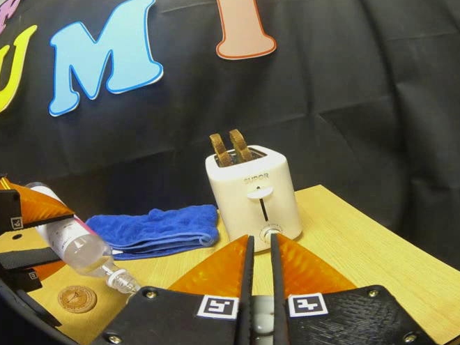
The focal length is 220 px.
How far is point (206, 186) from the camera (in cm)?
51.9
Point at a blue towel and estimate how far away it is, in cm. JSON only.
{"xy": [161, 233], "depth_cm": 36.5}
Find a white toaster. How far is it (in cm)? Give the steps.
Pixel: (254, 192)
Endpoints: (218, 207), (293, 188)
Span in the image = √((293 - 218)² + (207 - 188)²) = 77 px
Real span ≈ 11.6 cm
Distance from the camera = focal length × real span / span in the image = 220 × 11.6 / 77 = 33.1 cm
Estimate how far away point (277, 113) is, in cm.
55.3
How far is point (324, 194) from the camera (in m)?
0.500
